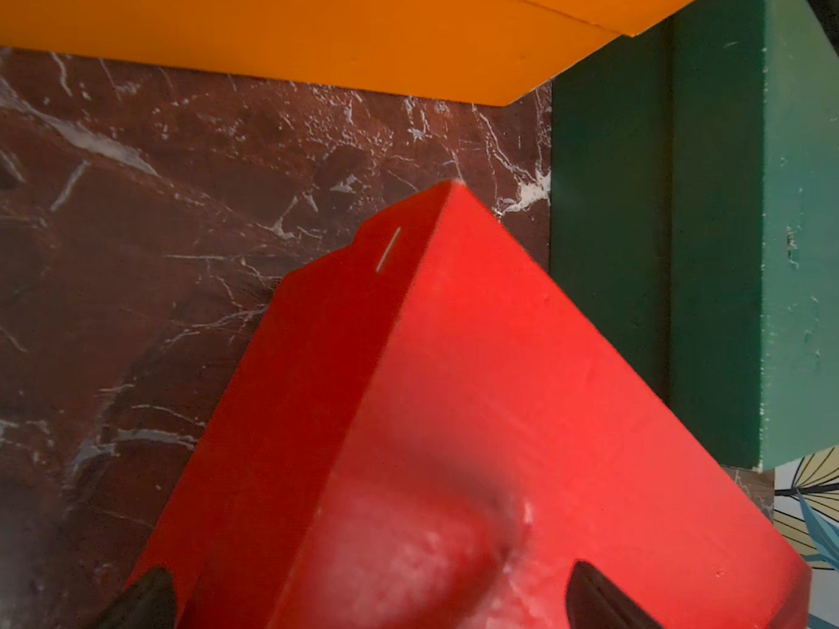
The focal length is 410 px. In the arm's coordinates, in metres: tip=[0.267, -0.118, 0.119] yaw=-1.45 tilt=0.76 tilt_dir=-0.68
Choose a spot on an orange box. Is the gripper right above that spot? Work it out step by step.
Orange box: pixel (437, 41)
Spot straight below the gripper: (370, 581)
Gap right in the picture ~ 0.074 m
Gap up in the picture ~ 0.183 m
Picture right, in the arm's axes = (cos(yaw), sin(yaw)) = (cos(-1.45), sin(-1.45)) = (0.121, -0.993)
Picture up, in the arm's axes = (-sin(yaw), cos(yaw)) = (0.993, 0.121)
Move = gap right * picture right + gap up * picture up = 0.074 * (0.121, -0.993) + 0.183 * (0.993, 0.121) = (0.191, -0.051) m
Goal = tip + move = (0.267, -0.118) + (0.191, -0.051) = (0.458, -0.169) m
Length of the move = sqrt(0.191**2 + (-0.051)**2) = 0.198 m
Lined up (within 0.02 m)? 0.198 >= 0.02, so no
